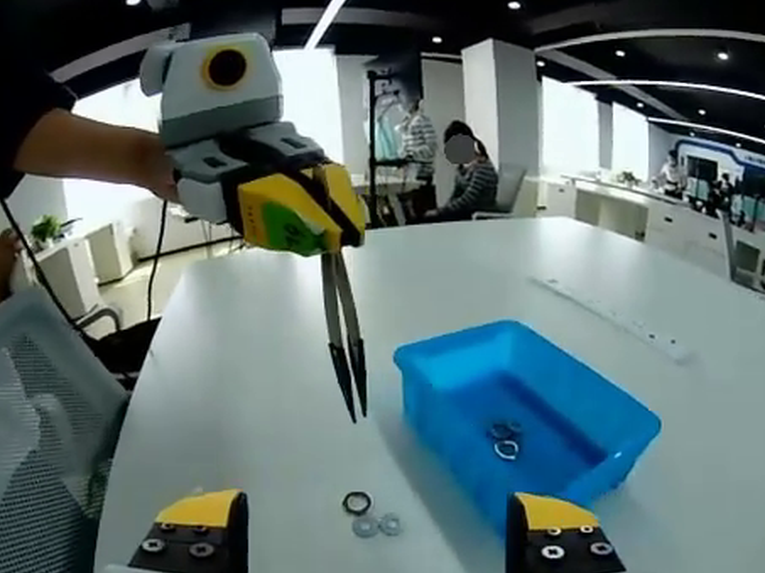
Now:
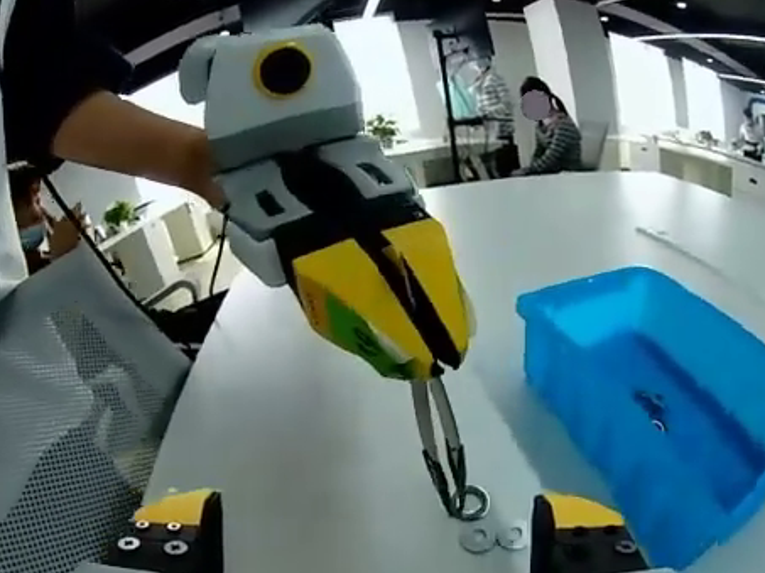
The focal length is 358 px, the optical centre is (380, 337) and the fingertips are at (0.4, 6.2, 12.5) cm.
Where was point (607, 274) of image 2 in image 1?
[475, 329]
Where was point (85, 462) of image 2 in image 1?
[46, 484]
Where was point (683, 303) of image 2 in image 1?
[543, 350]
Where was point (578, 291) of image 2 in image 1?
[448, 344]
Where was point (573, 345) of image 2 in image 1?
[436, 388]
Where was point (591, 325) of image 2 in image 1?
[459, 370]
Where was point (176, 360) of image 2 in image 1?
[114, 390]
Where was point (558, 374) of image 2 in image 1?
[426, 411]
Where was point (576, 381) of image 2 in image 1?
[439, 415]
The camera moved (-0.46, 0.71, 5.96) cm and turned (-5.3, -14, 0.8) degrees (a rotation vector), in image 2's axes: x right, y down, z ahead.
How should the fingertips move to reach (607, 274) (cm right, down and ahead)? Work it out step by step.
In image 1: (475, 329)
Lens distortion: too large to triangulate
Depth by eye ≈ 20.0 cm
Right of the camera ≈ 15.0 cm
Down from the camera ≈ -4.2 cm
From the fingertips = (right, down, depth) - fingertips = (15.0, -4.2, 20.0) - (0.4, 6.2, 12.5) = (14.6, -10.4, 7.5) cm
If I closed now, would that point be between the fingertips? no
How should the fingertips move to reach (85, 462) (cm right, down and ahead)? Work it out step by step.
In image 1: (46, 484)
Lens distortion: too large to triangulate
Depth by eye ≈ 17.3 cm
Right of the camera ≈ -20.5 cm
Down from the camera ≈ 8.7 cm
From the fingertips = (right, down, depth) - fingertips = (-20.5, 8.7, 17.3) - (0.4, 6.2, 12.5) = (-20.9, 2.5, 4.8) cm
If I closed now, would that point be between the fingertips? no
